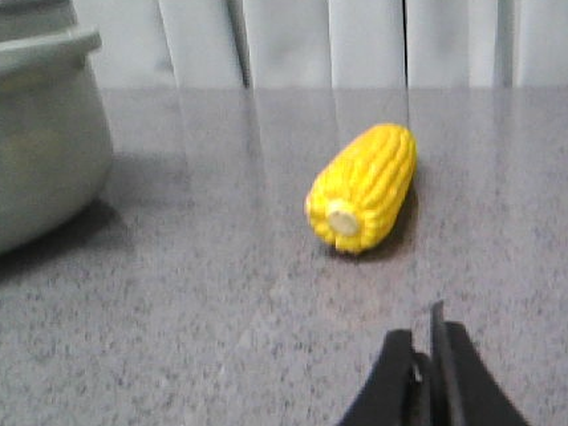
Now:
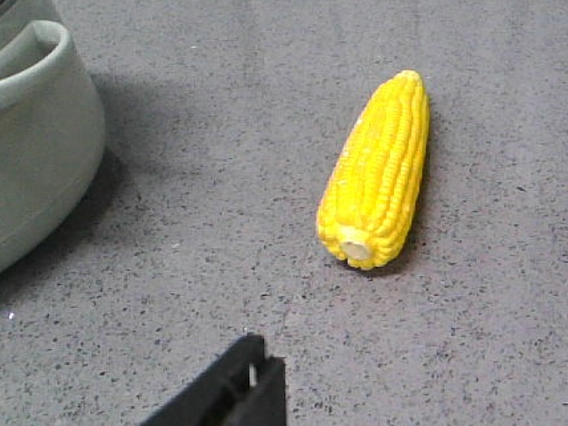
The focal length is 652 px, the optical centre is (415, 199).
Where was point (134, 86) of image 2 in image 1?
[143, 157]
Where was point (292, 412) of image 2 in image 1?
[270, 352]
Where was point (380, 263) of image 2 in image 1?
[366, 243]
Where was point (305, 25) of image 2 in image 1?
[306, 122]
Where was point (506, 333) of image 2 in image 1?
[492, 295]
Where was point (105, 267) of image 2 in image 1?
[94, 262]
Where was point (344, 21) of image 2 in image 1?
[341, 119]
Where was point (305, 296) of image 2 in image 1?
[291, 276]
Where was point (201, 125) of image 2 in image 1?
[202, 177]
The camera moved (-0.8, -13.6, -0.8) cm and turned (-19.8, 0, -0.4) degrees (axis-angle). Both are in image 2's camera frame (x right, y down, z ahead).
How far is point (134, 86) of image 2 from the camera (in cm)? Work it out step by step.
In image 1: (143, 157)
Lens distortion: small
Without the rotation = (143, 157) rotated by (19.8, 0, 0.4) degrees = (120, -86)
Parallax in y = -86 − 86 = -172 px
Pixels from centre = -86 − 199 = -285 px
Depth = (focal length × move down − pixels from centre × move ahead) / parallax = (652 × (-13.6) − (-285) × (-0.8)) / (-172) = (-8867.2 − 228) / (-172) = -9095.2 / (-172) = 52.9 cm
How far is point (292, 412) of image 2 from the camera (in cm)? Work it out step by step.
In image 1: (270, 352)
Lens distortion: small
Without the rotation = (270, 352) rotated by (19.8, 0, 0.4) degrees = (273, 123)
Parallax in y = 123 − 412 = -289 px
Pixels from centre = 123 − 199 = -76 px
Depth = (focal length × move down − pixels from centre × move ahead) / parallax = (652 × (-13.6) − (-76) × (-0.8)) / (-289) = (-8867.2 − 60.8) / (-289) = -8928 / (-289) = 30.9 cm
